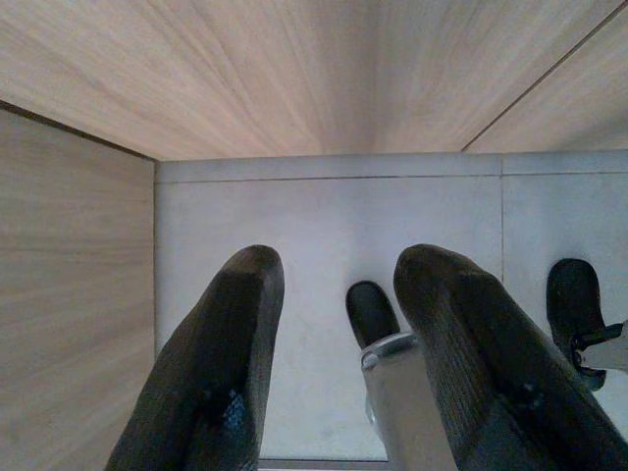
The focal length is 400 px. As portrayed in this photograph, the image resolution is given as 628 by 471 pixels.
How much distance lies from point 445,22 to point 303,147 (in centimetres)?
35.7

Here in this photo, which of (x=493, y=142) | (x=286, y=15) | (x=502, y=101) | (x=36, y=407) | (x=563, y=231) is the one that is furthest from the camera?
(x=563, y=231)

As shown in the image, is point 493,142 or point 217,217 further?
point 217,217

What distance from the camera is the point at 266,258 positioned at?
8.8 cm

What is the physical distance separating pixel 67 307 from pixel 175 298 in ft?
0.751

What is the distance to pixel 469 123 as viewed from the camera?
1.475 feet

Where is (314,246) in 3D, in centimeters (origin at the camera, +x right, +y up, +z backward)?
(-0.4, -1.8, -67.0)

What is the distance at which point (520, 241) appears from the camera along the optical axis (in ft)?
2.081

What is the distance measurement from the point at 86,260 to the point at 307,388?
1.297ft

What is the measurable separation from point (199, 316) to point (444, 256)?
5.2cm

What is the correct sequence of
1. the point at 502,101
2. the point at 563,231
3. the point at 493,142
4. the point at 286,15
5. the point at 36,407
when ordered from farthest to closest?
the point at 563,231
the point at 493,142
the point at 36,407
the point at 502,101
the point at 286,15

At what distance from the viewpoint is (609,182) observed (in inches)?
24.14

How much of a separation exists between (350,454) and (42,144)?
2.088 feet

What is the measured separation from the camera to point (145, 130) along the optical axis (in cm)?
47.2

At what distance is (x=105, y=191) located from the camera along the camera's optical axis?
0.548 m

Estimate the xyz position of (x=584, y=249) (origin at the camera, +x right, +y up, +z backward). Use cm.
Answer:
(41.8, -2.1, -62.1)

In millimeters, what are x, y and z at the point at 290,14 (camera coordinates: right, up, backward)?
(-15, 127, -228)

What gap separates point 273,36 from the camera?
0.830 ft

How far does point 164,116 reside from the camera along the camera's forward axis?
421 mm

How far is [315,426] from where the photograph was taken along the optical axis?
67.6cm

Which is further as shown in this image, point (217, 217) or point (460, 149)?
point (217, 217)

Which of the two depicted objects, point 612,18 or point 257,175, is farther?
point 257,175

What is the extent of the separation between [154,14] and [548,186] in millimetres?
609
